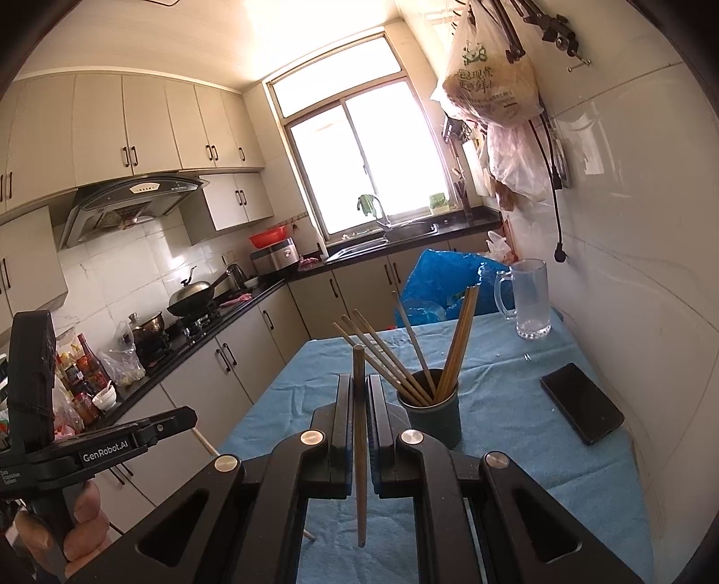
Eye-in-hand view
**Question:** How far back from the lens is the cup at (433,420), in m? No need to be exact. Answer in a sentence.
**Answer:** The camera is separated from the cup at (433,420) by 0.31 m.

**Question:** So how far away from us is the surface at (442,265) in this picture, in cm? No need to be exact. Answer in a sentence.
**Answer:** The camera is separated from the surface at (442,265) by 90 cm.

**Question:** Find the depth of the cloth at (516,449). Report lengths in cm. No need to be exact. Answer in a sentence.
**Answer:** The distance from the camera to the cloth at (516,449) is 29 cm.

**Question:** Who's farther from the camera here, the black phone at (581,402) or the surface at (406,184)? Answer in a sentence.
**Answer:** Given the black phone at (581,402) and the surface at (406,184), the farther one from the lens is the surface at (406,184).

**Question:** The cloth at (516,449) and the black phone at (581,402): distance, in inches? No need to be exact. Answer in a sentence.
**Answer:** The Euclidean distance from the cloth at (516,449) to the black phone at (581,402) measures 5 in.

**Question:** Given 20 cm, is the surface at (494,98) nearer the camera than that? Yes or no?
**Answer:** no

